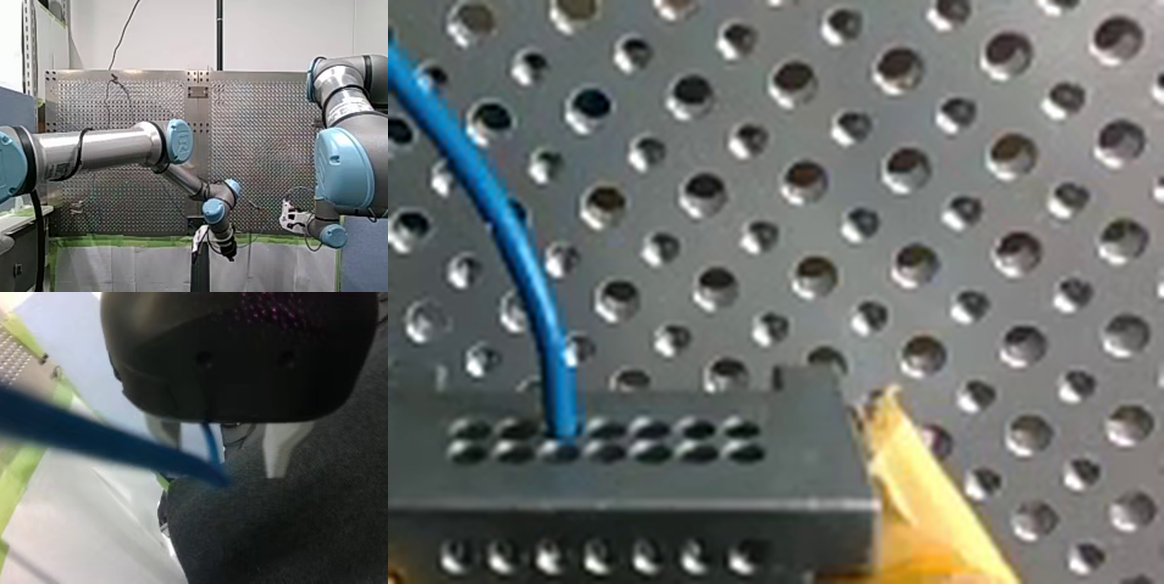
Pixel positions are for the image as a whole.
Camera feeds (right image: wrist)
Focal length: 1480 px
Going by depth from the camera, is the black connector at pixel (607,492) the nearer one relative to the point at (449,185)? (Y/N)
Y
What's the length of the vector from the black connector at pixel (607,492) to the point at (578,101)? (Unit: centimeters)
Just about 18.4 cm.
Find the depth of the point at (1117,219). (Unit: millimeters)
It's 311 mm away.
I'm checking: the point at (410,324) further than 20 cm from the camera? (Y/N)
Y
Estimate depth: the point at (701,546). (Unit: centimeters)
12.1 cm or so.
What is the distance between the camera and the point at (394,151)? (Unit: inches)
I'd say 11.4 in.
